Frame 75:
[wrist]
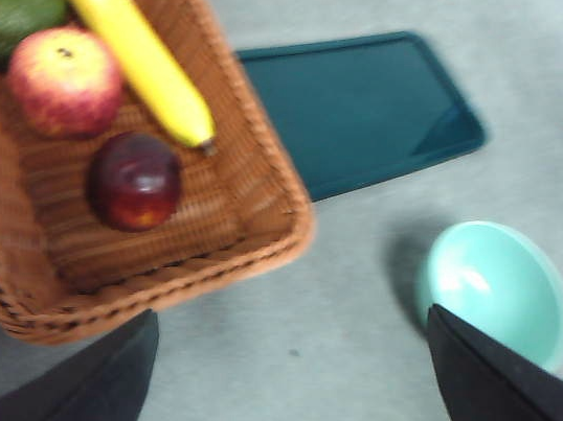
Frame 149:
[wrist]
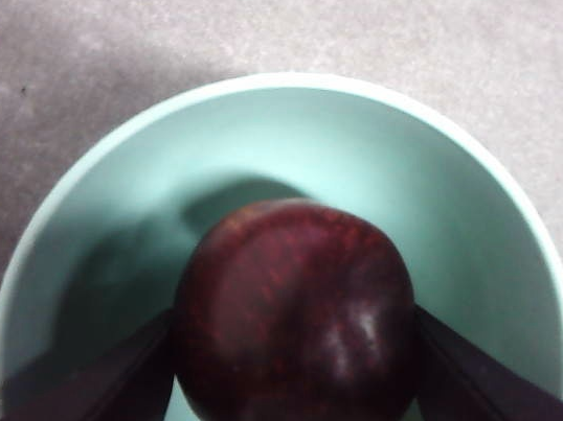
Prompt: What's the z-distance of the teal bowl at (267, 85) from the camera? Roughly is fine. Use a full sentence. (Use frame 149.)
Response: The camera's distance to the teal bowl at (267, 85) comes out to 10 cm.

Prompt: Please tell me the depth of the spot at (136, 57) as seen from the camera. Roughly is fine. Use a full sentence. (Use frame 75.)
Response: Measured from the camera, the spot at (136, 57) is 35 cm away.

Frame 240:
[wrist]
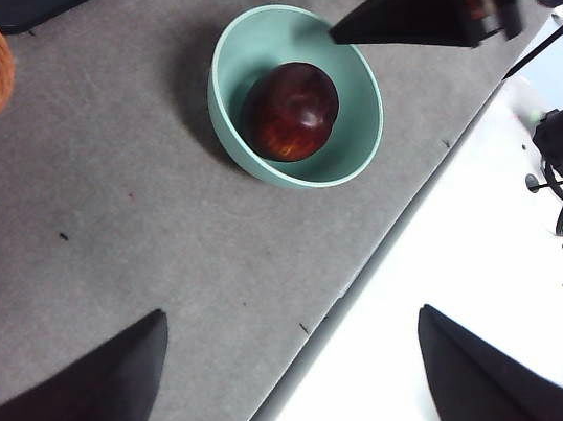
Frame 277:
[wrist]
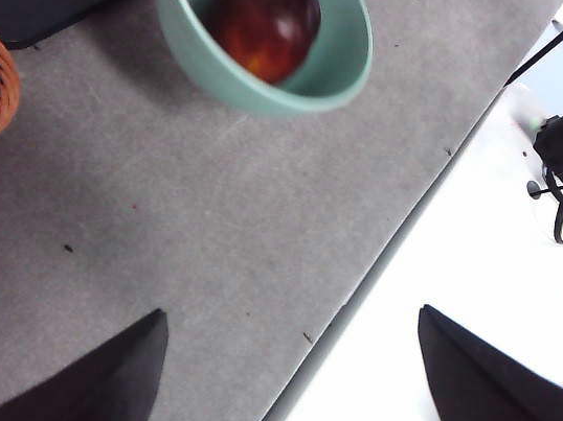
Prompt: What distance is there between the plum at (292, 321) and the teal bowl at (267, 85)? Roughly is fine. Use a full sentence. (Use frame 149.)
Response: The actual distance between the plum at (292, 321) and the teal bowl at (267, 85) is close to 5 cm.

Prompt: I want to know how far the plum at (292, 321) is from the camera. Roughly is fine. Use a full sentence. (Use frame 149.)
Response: In camera coordinates, the plum at (292, 321) has a depth of 9 cm.

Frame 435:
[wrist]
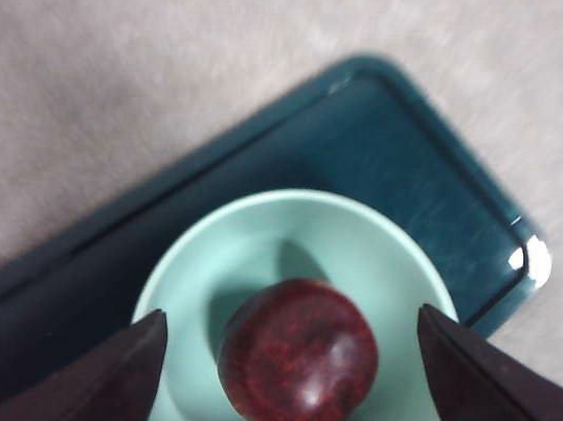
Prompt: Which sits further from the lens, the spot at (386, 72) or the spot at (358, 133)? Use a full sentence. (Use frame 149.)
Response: Measured from the camera, the farther of the spot at (358, 133) and the spot at (386, 72) is the spot at (386, 72).

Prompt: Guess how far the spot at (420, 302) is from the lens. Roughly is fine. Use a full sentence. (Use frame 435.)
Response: The estimated depth of the spot at (420, 302) from the camera is 19 cm.

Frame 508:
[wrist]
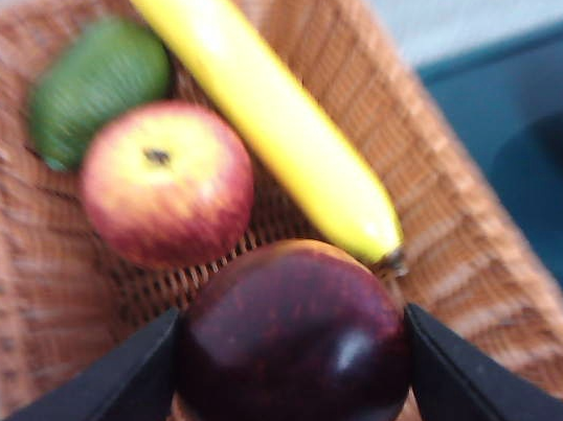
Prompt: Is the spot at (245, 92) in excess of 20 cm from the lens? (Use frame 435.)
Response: Yep.

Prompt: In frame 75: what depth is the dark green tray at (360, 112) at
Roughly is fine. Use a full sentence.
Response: In camera coordinates, the dark green tray at (360, 112) has a depth of 47 cm.

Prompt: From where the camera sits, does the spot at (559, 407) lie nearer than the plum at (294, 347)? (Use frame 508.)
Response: Yep.

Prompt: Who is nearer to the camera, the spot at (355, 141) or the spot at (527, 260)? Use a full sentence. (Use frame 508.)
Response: Looking at the spot at (355, 141) and the spot at (527, 260), the camera sits closer to the spot at (527, 260).

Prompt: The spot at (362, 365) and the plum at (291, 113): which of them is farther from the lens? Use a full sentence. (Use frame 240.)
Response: Between the spot at (362, 365) and the plum at (291, 113), the greater distance from the camera belongs to the spot at (362, 365).

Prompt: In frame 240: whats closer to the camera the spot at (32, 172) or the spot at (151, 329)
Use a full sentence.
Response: From the camera's viewpoint, the closer of the spot at (32, 172) and the spot at (151, 329) is the spot at (151, 329).

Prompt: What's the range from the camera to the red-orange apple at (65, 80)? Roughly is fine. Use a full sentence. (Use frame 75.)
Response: The red-orange apple at (65, 80) has a depth from the camera of 30 cm.

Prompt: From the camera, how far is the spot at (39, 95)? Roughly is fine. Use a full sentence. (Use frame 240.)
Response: Measured from the camera, the spot at (39, 95) is 28 cm away.

